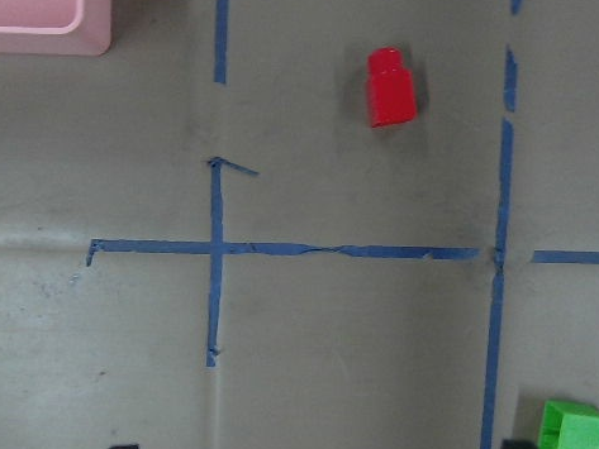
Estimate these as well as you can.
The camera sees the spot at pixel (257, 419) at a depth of 49.8 centimeters.
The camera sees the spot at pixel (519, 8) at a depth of 48.6 centimeters.
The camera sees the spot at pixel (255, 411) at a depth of 49.7 centimeters.
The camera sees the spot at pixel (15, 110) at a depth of 47.3 centimeters.
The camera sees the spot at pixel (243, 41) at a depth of 47.7 centimeters.
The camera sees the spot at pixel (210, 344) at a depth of 49.2 centimeters.
